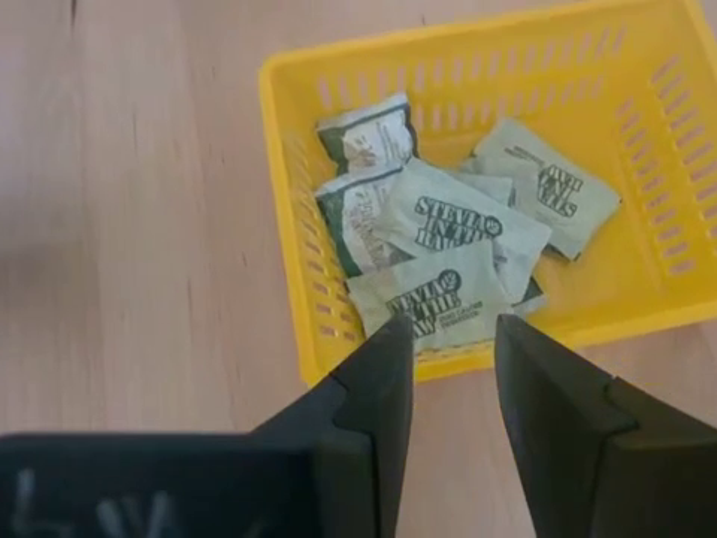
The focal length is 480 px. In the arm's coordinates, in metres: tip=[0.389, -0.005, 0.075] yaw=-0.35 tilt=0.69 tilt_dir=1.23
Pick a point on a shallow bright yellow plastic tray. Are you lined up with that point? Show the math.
Shallow bright yellow plastic tray: pixel (705, 178)
Going straight down, the gripper lands at: (444, 364)
Gap right in the image ≈ 0.094 m
Gap up in the image ≈ 0.066 m
Image right, in the arm's axes = (cos(yaw), sin(yaw)) = (cos(-0.35), sin(-0.35)) = (0.939, -0.343)
Image up, in the arm's axes = (-sin(yaw), cos(yaw)) = (0.343, 0.939)
Move = gap right × image right + gap up × image up = 0.094 × (0.939, -0.343) + 0.066 × (0.343, 0.939) = (0.111, 0.030) m
Target = tip + move = (0.389, -0.005) + (0.111, 0.030) = (0.500, 0.025) m
Distance to move = √(0.111² + 0.030²) = 0.115 m
Lined up (within 0.02 m)? 0.115 ≥ 0.02, so no
